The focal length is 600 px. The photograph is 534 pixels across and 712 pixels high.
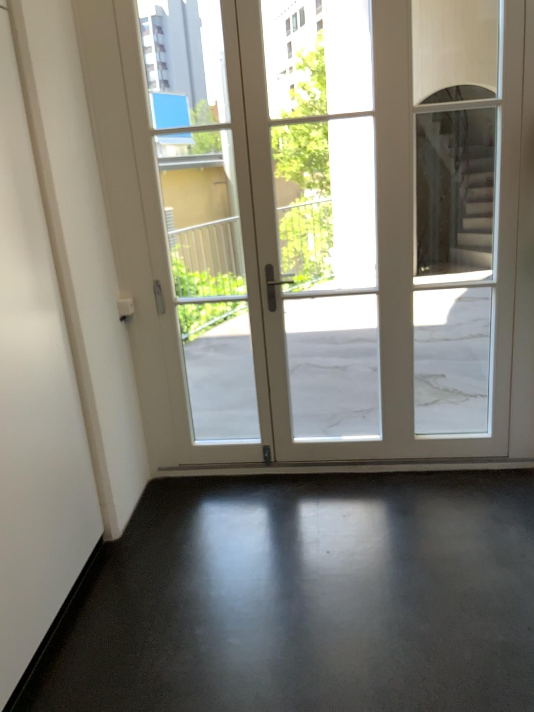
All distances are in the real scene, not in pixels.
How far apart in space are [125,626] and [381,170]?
6.97ft

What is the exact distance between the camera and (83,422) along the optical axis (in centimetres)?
246

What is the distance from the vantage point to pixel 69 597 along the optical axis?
2264mm

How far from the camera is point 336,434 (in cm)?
336

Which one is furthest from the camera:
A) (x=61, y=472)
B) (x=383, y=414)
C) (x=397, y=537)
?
(x=383, y=414)

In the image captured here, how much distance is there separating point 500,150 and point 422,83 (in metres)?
0.44

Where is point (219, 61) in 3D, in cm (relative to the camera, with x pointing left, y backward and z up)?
(20, -261, 125)

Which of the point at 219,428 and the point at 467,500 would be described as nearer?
the point at 467,500

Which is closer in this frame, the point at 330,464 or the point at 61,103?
the point at 61,103

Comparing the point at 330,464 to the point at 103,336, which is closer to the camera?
the point at 103,336

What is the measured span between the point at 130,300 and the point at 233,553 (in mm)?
1287

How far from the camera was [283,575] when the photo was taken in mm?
2365

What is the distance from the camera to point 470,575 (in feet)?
7.49

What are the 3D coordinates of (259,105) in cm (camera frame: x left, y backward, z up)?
(3, -263, 107)

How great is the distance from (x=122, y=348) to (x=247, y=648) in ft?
4.95

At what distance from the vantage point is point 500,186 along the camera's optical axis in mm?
2604

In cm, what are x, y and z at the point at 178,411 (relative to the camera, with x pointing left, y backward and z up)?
(46, -310, -33)

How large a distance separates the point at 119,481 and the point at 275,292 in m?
1.14

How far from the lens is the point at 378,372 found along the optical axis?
294cm

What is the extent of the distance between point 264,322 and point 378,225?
2.32ft

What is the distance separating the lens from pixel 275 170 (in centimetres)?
271

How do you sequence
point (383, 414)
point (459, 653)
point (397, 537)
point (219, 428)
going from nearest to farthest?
1. point (459, 653)
2. point (397, 537)
3. point (383, 414)
4. point (219, 428)

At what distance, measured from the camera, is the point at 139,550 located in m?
2.59
